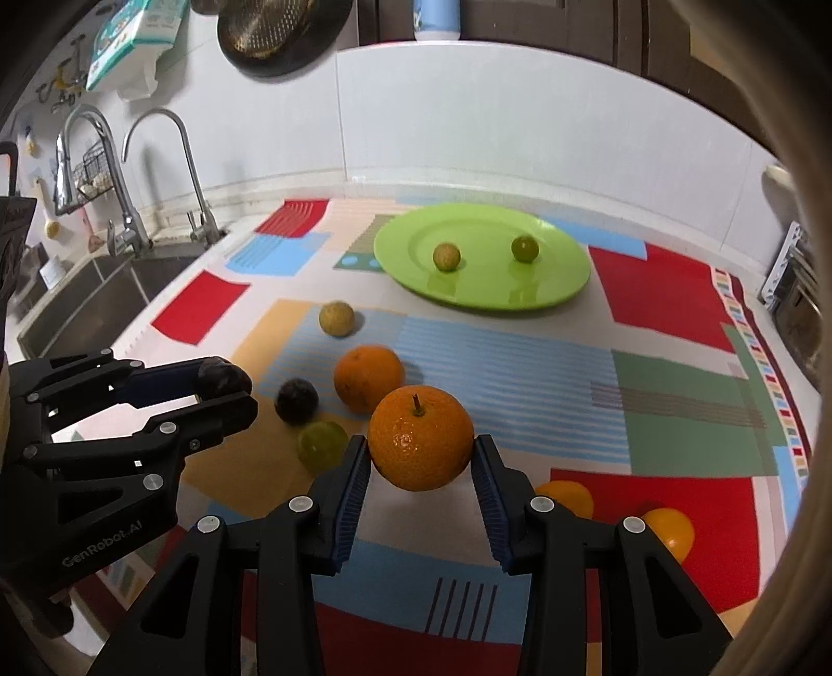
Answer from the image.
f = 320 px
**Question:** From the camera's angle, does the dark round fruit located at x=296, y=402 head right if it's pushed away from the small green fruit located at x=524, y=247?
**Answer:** no

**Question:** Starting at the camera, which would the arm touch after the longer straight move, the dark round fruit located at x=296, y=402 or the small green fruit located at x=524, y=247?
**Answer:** the small green fruit

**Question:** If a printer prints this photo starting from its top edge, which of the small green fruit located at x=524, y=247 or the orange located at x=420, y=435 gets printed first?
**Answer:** the small green fruit

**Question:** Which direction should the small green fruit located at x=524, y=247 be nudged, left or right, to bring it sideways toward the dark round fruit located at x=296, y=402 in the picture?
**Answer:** left

